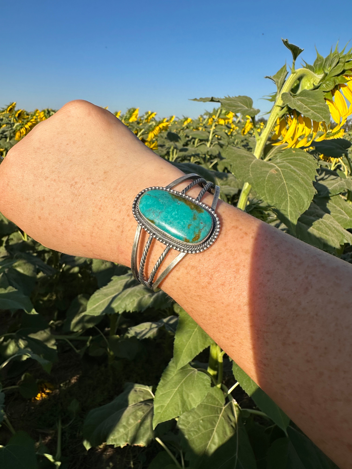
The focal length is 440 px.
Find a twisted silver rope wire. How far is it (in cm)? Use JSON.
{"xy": [143, 260], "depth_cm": 21.3}
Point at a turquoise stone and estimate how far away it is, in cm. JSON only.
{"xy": [176, 215], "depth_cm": 20.4}
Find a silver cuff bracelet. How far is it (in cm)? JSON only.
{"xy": [174, 223], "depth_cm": 20.2}
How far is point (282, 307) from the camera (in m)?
0.17
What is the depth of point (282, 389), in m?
0.17
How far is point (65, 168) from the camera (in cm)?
22.7
